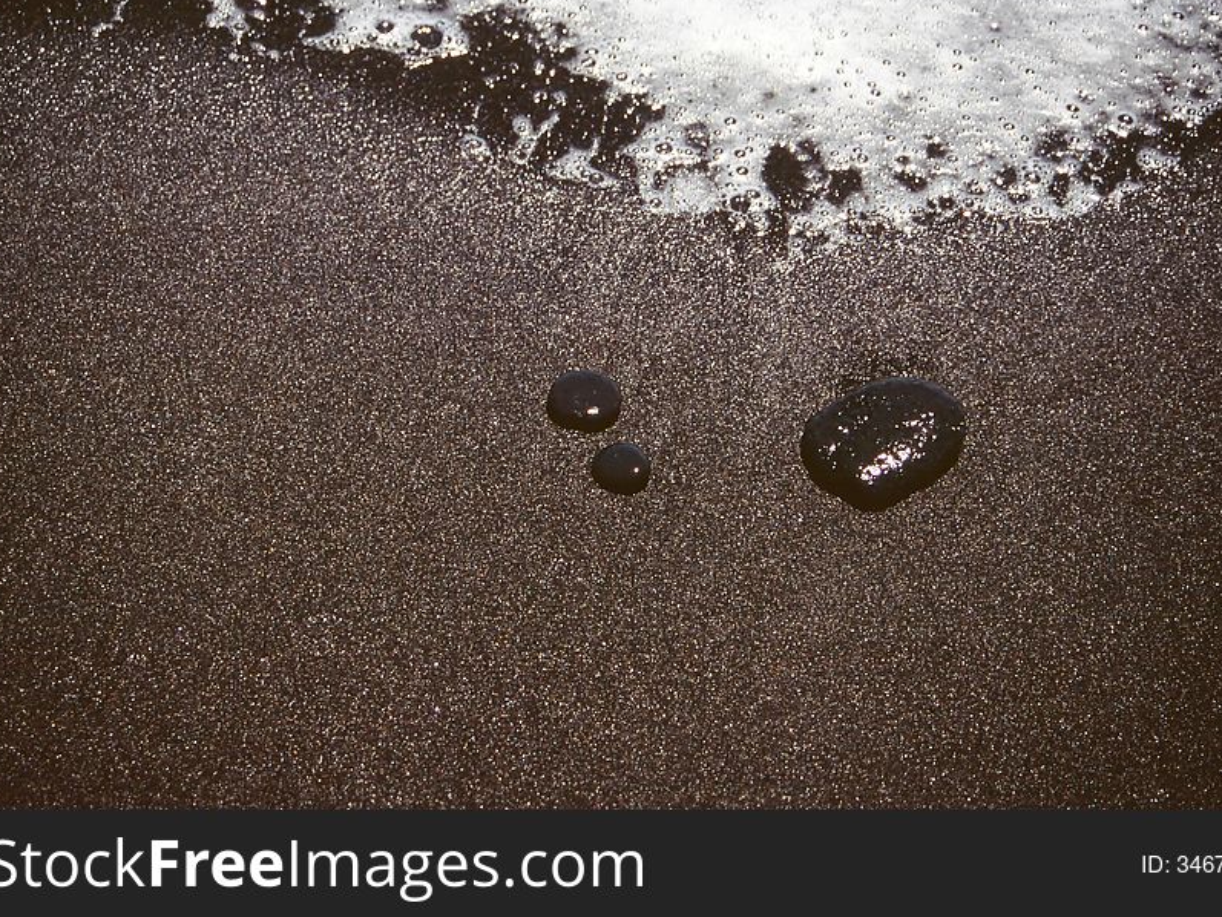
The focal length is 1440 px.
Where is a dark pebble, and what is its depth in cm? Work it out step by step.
Pixel: (883, 442)
Opposite edges: (807, 468), (965, 413)
Size in pixels = √((965 − 807)² + (468 − 413)²) = 167 px
Actual size ≈ 7.8 cm
Depth = focal length × actual size / size in pixels = 1440 × 7.8 / 167 = 67.3 cm
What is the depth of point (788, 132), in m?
0.718
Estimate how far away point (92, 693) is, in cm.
64.6
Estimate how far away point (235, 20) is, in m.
0.723
